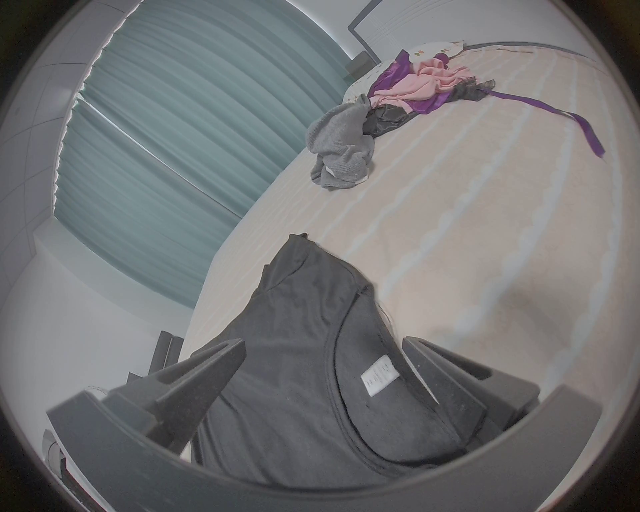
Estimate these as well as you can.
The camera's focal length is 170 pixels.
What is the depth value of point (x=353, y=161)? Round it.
Estimated at 11 inches.
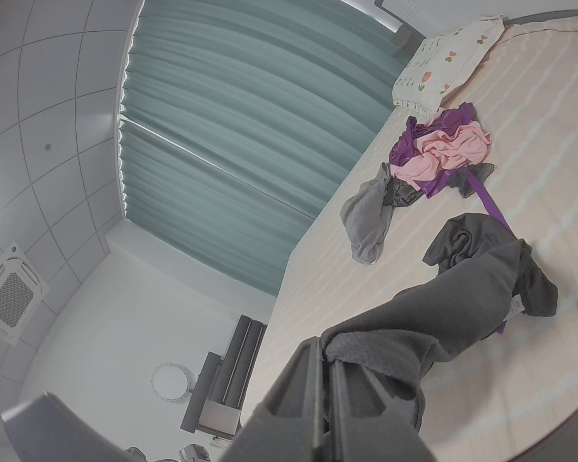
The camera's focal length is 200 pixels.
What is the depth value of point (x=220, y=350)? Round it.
Estimated at 99 inches.
